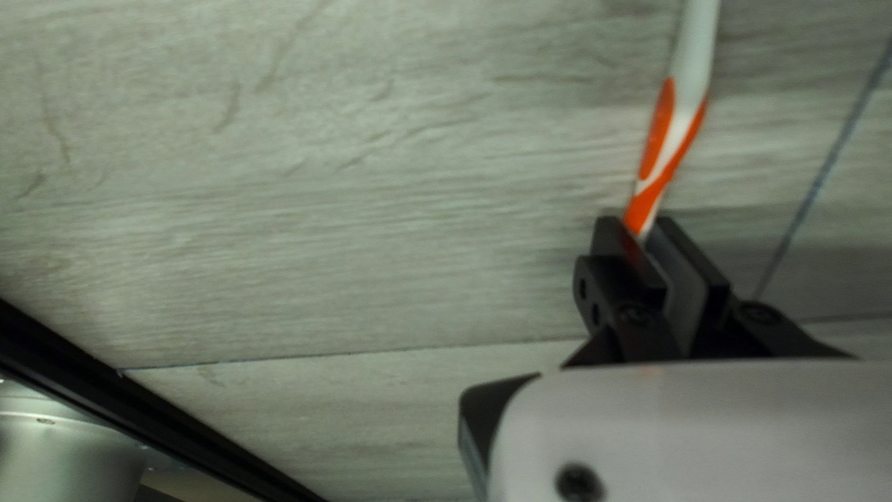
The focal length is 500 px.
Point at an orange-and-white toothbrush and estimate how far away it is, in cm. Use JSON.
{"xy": [679, 110], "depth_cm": 12.2}
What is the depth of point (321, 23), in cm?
11.3
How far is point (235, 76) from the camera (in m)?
0.124
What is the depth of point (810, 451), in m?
0.070
